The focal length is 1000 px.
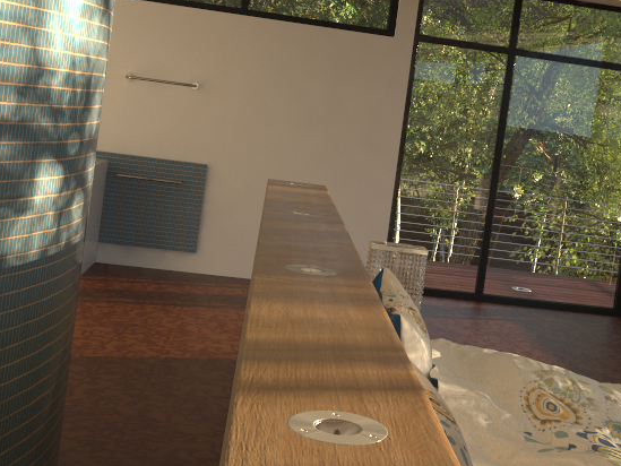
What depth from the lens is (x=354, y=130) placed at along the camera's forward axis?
301 inches

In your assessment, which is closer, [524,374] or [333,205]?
[524,374]

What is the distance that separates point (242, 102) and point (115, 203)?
3.92 feet

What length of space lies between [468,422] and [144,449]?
1.76 m

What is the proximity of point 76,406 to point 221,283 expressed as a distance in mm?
3075

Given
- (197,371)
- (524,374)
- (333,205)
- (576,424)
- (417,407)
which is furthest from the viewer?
(197,371)

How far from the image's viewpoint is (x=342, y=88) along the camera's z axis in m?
7.61

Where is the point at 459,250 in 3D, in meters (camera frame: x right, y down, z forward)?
(1.18, 0.14, 7.91)

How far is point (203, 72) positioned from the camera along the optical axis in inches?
298

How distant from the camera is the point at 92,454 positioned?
12.9ft

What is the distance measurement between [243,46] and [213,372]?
10.4ft

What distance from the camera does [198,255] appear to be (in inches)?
305

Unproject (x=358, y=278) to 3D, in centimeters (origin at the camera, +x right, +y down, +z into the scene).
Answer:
(12, 12, 263)

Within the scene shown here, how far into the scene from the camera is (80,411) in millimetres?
4394

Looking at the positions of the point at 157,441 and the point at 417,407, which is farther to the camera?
the point at 157,441

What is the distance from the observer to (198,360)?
211 inches

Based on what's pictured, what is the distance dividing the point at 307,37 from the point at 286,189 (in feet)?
9.70

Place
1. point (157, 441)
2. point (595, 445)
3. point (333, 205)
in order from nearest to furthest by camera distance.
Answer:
point (595, 445)
point (157, 441)
point (333, 205)

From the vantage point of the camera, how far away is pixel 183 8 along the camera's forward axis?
749 centimetres

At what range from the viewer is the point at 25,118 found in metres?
2.44

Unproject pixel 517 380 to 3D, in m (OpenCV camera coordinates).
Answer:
(0.60, 0.43, 2.92)

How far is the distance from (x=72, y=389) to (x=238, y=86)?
346 cm

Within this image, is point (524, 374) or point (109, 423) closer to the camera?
point (524, 374)
